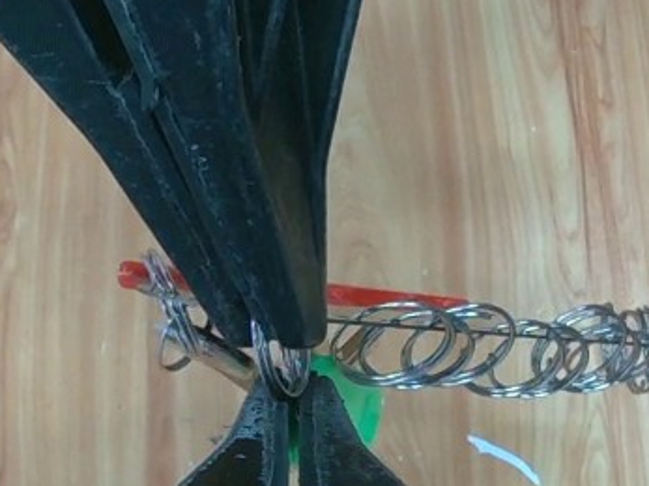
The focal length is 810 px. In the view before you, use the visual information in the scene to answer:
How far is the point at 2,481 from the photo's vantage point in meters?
0.388

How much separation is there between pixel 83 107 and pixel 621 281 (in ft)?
0.935

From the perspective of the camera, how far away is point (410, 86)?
386mm

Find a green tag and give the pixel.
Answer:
(360, 406)

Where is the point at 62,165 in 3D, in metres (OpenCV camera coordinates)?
(-0.139, -0.041, 0.428)

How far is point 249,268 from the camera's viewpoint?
0.112 meters

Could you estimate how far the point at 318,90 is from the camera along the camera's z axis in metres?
0.131

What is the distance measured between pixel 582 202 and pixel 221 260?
10.56 inches

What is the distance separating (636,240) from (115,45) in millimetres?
290

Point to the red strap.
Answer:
[395, 296]

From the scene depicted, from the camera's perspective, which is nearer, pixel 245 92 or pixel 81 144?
pixel 245 92

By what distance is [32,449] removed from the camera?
1.275 feet

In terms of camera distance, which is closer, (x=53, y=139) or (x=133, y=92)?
(x=133, y=92)

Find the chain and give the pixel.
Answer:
(545, 350)

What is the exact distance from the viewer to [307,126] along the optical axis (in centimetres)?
12.6

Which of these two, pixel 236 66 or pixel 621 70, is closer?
pixel 236 66

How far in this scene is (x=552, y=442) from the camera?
328 mm

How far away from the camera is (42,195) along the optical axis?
0.426 metres

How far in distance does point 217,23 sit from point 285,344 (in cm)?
5.2

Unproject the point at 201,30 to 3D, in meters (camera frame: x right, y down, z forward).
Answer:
(-0.014, -0.024, 0.091)

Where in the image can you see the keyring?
[489, 348]
